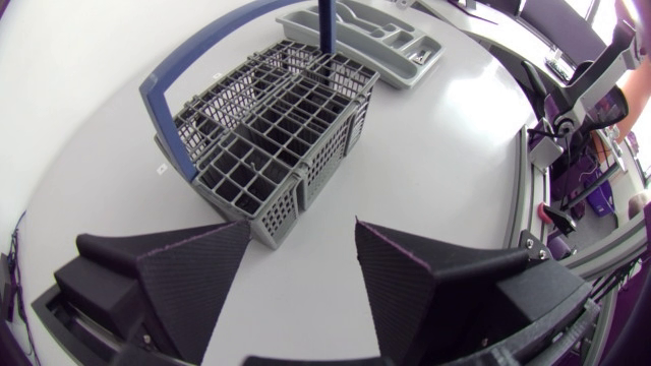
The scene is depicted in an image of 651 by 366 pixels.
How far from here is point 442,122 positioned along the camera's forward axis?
377 millimetres

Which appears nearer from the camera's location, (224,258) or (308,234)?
(224,258)

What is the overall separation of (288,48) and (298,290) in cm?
29.6

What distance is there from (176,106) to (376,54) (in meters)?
0.43

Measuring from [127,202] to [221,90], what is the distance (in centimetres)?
24.5

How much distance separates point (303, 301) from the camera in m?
0.23

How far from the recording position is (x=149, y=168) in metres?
0.31

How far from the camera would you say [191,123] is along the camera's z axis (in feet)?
0.65

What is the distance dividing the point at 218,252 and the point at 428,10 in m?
1.29

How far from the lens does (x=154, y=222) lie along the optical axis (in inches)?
10.32

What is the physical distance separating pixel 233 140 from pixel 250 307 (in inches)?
7.22

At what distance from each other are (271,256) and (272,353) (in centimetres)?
11.8

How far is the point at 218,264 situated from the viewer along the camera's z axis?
0.07 m

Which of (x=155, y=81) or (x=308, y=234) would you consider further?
(x=308, y=234)

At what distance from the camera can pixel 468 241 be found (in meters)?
0.26

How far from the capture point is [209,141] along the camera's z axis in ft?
0.63

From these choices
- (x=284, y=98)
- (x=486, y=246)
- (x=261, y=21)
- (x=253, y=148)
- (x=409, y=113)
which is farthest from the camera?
(x=261, y=21)

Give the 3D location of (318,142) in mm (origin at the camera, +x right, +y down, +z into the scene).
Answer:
(2, -19, 192)

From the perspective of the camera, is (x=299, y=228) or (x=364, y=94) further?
(x=299, y=228)

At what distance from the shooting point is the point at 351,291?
23.2 cm

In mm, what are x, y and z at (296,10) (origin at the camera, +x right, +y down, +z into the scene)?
(-50, -399, 495)

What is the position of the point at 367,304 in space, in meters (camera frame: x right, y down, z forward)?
(0.059, 0.157, 0.223)

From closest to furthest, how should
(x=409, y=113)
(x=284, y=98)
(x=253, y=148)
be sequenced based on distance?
(x=253, y=148), (x=284, y=98), (x=409, y=113)
